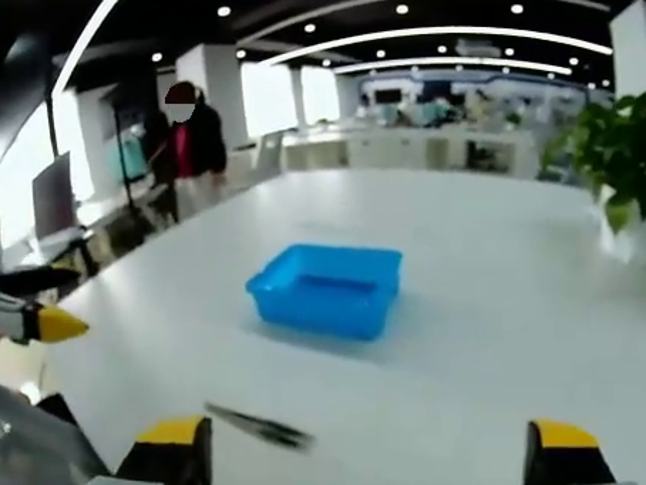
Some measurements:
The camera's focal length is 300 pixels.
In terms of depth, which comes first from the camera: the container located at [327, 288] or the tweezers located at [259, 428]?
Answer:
the tweezers
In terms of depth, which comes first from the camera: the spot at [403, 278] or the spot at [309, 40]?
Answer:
the spot at [403, 278]
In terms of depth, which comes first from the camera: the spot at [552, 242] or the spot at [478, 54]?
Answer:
the spot at [552, 242]
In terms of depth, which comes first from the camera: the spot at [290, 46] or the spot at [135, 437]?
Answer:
the spot at [135, 437]
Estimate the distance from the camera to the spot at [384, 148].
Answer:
99.0 inches
